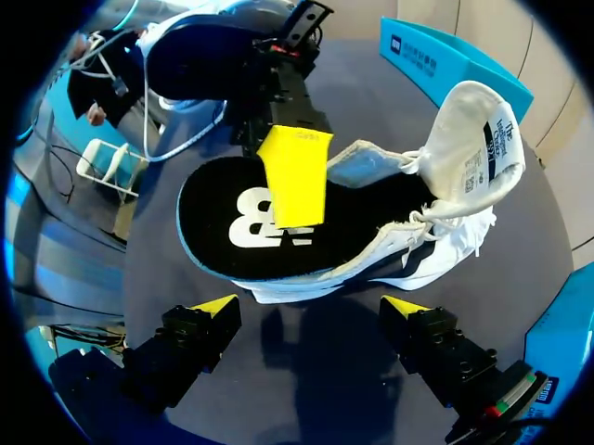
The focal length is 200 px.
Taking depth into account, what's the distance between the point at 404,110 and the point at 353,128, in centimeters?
My estimate is 12.0 cm.
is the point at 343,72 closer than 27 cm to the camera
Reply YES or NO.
NO.
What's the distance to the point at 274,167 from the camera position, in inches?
It's 3.1 in away.
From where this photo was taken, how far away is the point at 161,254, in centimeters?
The point at 161,254 sits about 22.7 cm away.
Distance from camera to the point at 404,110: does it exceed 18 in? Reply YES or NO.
NO.
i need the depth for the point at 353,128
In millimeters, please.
Approximately 267 mm.
